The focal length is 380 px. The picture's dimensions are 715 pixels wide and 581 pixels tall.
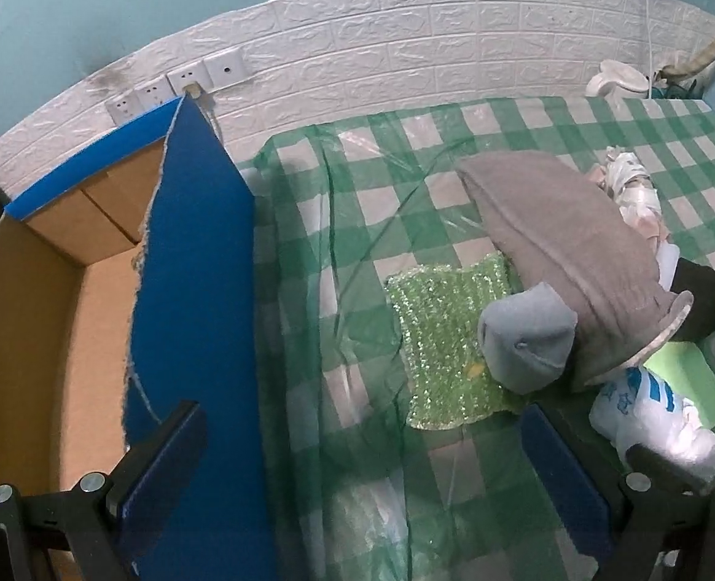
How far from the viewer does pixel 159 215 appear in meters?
0.15

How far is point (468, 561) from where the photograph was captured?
0.504ft

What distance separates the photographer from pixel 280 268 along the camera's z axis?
0.25 meters

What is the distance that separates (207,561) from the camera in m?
0.11

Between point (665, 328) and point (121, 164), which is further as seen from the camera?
point (121, 164)

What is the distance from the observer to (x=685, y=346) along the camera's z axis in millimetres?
196

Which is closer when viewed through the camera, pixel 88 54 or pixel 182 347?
pixel 182 347

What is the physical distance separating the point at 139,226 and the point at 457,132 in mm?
295

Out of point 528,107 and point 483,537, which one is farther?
point 528,107

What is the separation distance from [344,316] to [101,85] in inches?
31.42

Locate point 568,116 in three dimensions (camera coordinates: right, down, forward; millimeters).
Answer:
(212, -176, 308)

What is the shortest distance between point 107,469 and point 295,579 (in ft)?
0.53

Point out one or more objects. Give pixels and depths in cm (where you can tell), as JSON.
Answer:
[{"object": "open cardboard box", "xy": [28, 346]}, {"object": "white brick-pattern wall panel", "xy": [429, 32], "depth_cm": 62.8}, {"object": "green bubble-wrap sheet", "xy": [447, 333], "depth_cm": 22.3}]

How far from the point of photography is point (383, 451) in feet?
0.63

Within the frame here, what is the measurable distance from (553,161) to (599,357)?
0.17m

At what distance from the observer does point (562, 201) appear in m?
0.23

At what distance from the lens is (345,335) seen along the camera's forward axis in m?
0.23

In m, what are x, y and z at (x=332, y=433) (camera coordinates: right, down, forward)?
(-0.014, 0.078, 0.195)
